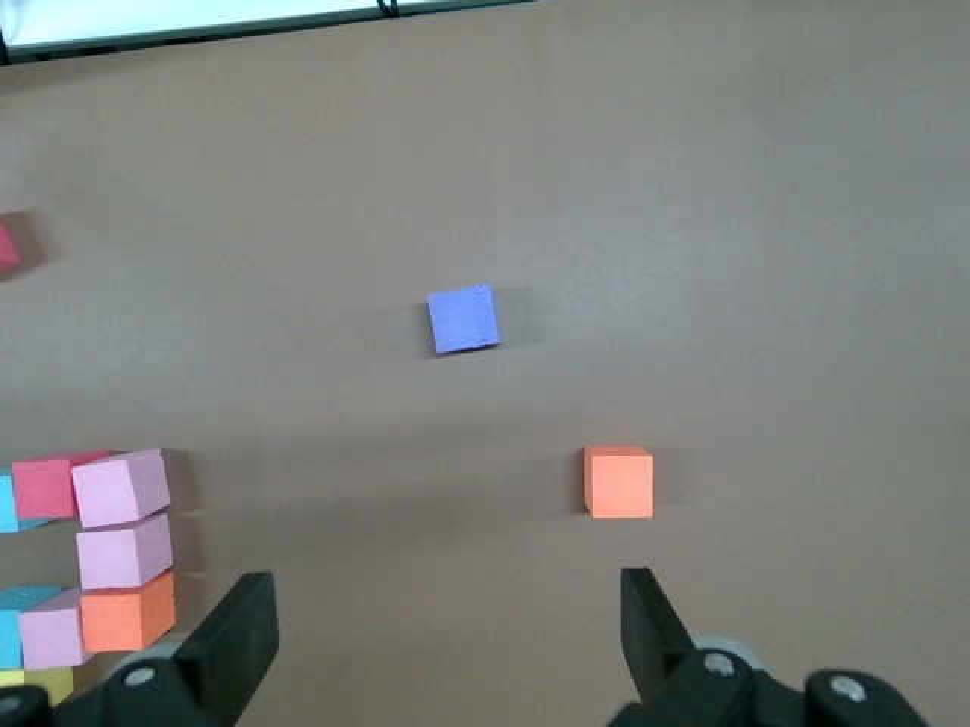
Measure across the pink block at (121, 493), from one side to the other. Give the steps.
True size ~ 6.8 cm
Edges: (115, 456), (127, 522)
Size in pixels = sqrt((127 - 115)**2 + (522 - 456)**2) = 67 px
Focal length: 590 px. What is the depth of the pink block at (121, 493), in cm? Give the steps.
Distance = focal length * true size / size in pixels = 590 * 6.8 / 67 = 59.9 cm
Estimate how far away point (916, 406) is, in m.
0.62
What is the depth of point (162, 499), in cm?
63.7
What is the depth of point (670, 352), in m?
0.62
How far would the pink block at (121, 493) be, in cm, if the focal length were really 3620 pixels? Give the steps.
Distance = focal length * true size / size in pixels = 3620 * 6.8 / 67 = 367.4 cm
